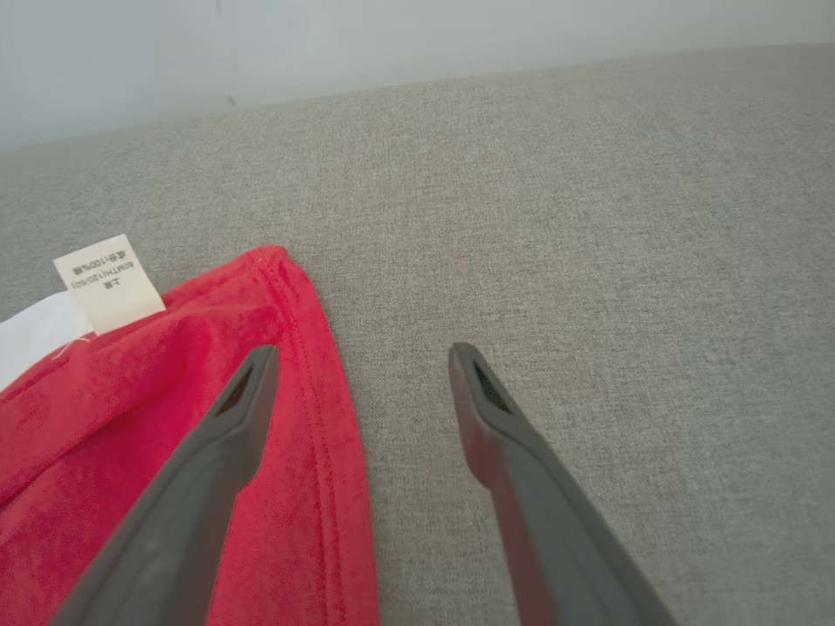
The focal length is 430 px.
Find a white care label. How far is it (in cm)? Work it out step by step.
Position in the image: (100, 270)
Edge pixels: (88, 247), (130, 323)
Size in pixels = √((130 - 88)² + (323 - 247)²) = 87 px
Physical size ≈ 3.2 cm
Distance = focal length × physical size / size in pixels = 430 × 3.2 / 87 = 15.8 cm
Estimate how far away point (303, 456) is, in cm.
15.1
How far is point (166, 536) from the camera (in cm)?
6.3
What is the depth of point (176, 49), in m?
0.392
